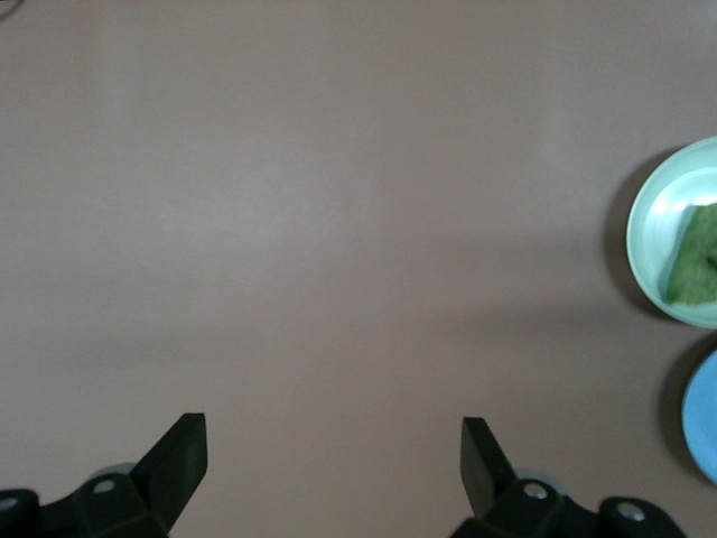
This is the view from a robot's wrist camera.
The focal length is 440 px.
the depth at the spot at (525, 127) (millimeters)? 479 millimeters
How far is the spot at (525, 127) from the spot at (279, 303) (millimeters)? 347 millimeters
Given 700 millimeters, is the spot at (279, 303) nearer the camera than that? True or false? true
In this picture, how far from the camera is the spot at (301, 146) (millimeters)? 503 millimeters
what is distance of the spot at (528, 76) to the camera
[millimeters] 473 millimeters
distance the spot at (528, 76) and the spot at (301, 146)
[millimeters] 263 millimeters
